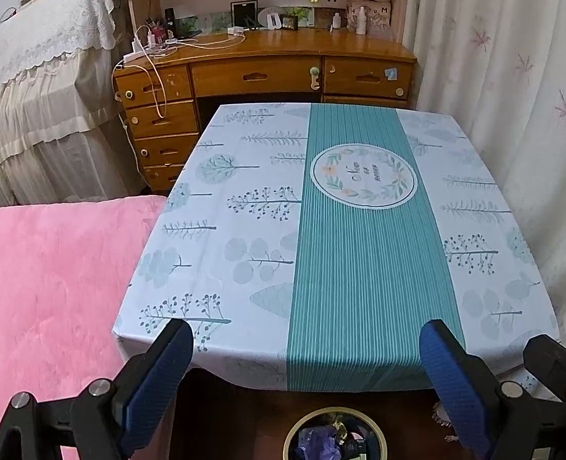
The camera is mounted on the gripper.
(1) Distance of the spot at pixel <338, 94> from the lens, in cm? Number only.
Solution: 109.0
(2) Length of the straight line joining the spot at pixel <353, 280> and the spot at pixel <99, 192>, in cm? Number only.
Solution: 137.5
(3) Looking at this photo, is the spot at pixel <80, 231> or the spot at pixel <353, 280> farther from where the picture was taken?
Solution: spot at pixel <80, 231>
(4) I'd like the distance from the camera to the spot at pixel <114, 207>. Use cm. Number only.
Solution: 73.0
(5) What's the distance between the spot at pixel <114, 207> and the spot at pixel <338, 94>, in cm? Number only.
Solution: 85.7
